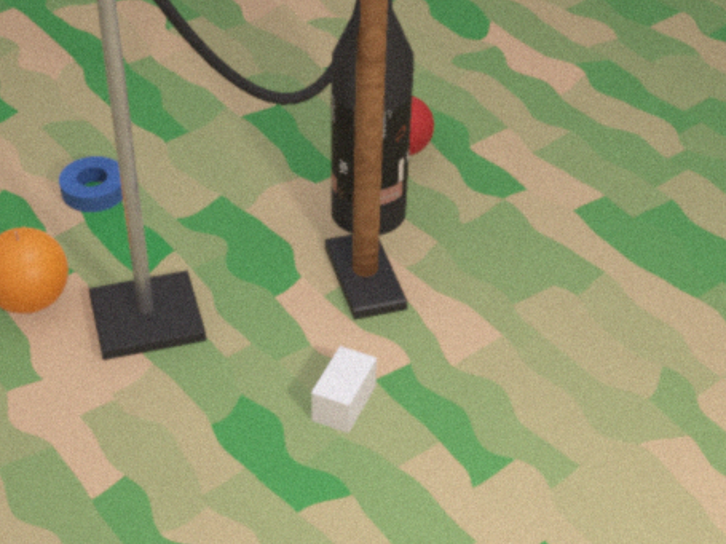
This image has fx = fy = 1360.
Assess if pixel <345, 426> is at a larger distance from the camera than pixel <71, 177>.
a) No
b) Yes
a
Tell me the distance from the viewpoint to the block near <343, 390>.
a) 60 cm
b) 115 cm
b
Estimate the distance that separates pixel <348, 115> and the block near <343, 390>.
a) 18 cm
b) 27 cm
c) 40 cm
d) 12 cm
b
Compute the norm of the vector from pixel <58, 287> to pixel <71, 177>.
a) 89 cm
b) 18 cm
c) 8 cm
d) 41 cm
b
What's the distance to pixel <415, 109> from the camera position?
a) 204 cm
b) 295 cm
c) 141 cm
d) 426 cm
c
How far does pixel <58, 287> lie from the point of view of this shot?
a) 85 cm
b) 124 cm
b
